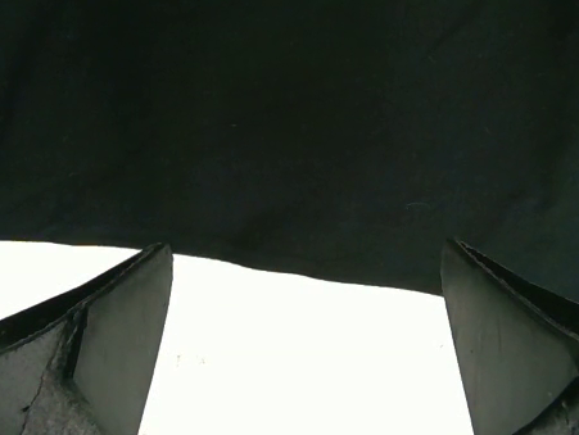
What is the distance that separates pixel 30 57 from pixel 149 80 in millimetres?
31

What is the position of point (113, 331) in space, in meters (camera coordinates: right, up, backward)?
(-0.037, -0.024, -0.109)

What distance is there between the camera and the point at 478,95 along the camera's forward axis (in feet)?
0.52

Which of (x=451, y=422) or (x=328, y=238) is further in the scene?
(x=451, y=422)

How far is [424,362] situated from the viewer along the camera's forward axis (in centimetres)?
24.2

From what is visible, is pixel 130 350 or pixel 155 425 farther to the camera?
pixel 155 425

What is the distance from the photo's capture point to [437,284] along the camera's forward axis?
0.679 ft

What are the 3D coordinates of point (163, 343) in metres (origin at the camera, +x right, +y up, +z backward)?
(-0.051, -0.051, -0.211)

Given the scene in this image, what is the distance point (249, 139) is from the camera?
0.521ft

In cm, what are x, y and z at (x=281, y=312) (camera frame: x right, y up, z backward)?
(-0.3, -3.9, -20.9)

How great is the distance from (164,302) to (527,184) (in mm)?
133

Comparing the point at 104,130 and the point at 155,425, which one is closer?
the point at 104,130

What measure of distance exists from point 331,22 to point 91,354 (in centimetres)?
10.5

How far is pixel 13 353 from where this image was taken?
76 mm

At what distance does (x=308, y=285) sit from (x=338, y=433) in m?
0.11

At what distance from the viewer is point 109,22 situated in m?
0.13

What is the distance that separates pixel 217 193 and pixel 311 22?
0.206ft

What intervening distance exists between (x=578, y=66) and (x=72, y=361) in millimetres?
165

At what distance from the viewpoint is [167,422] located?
0.796 ft

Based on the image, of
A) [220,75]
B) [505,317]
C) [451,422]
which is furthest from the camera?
[451,422]

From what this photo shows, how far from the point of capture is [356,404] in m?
0.25

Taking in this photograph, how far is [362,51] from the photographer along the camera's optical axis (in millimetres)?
147

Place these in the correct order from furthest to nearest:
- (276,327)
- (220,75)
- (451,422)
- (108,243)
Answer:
1. (451,422)
2. (276,327)
3. (108,243)
4. (220,75)
